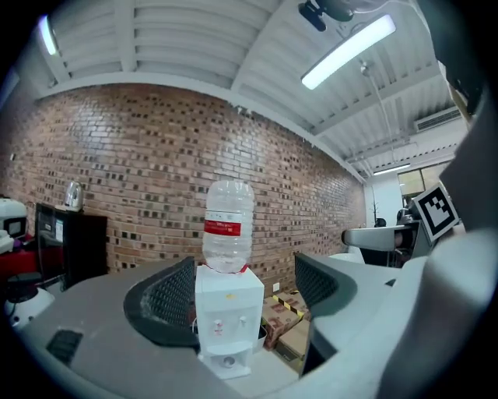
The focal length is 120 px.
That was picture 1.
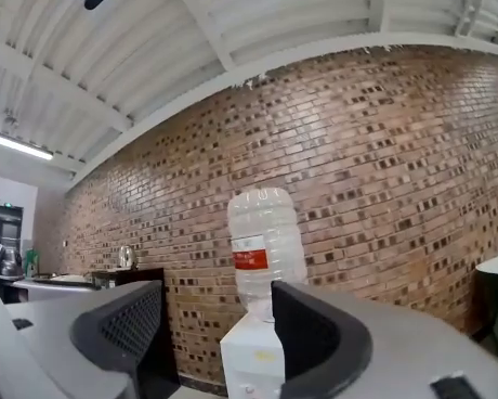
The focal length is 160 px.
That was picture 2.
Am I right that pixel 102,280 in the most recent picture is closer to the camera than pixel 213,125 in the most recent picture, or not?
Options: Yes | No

Yes

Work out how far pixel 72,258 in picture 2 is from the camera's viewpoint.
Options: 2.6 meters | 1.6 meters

1.6 meters

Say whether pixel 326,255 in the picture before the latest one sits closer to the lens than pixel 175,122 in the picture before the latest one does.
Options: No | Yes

No

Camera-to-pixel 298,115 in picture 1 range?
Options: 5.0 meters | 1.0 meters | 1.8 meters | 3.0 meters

1.8 meters

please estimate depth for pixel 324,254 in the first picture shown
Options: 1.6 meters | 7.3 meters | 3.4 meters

1.6 meters

